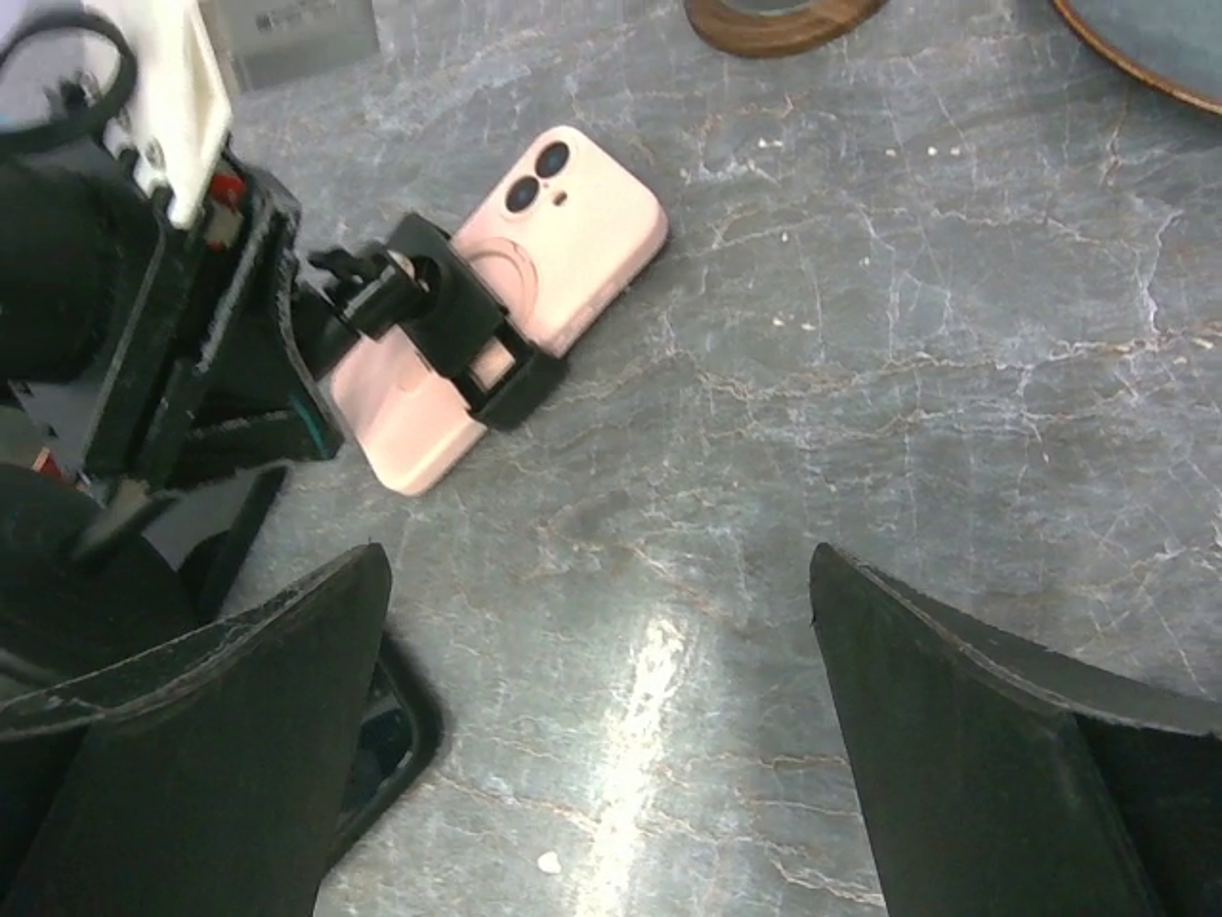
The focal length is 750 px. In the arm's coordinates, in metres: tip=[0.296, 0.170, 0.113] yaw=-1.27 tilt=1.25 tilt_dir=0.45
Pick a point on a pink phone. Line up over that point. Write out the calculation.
Pink phone: pixel (569, 228)
Where the gripper would land: (727, 624)
Offset right in the picture ≈ -0.045 m
Offset up in the picture ≈ 0.147 m
Picture right, in the arm's axes = (cos(yaw), sin(yaw)) = (cos(-1.27), sin(-1.27)) = (0.296, -0.955)
Picture up, in the arm's axes = (-sin(yaw), cos(yaw)) = (0.955, 0.296)
Move = offset right × picture right + offset up × picture up = -0.045 × (0.296, -0.955) + 0.147 × (0.955, 0.296) = (0.127, 0.086) m
New position = tip + move = (0.296, 0.170) + (0.127, 0.086) = (0.423, 0.256) m
Distance to move = √(0.127² + 0.086²) = 0.153 m
Lined up before moving (within 0.02 m)? 0.153 ≥ 0.02, so no
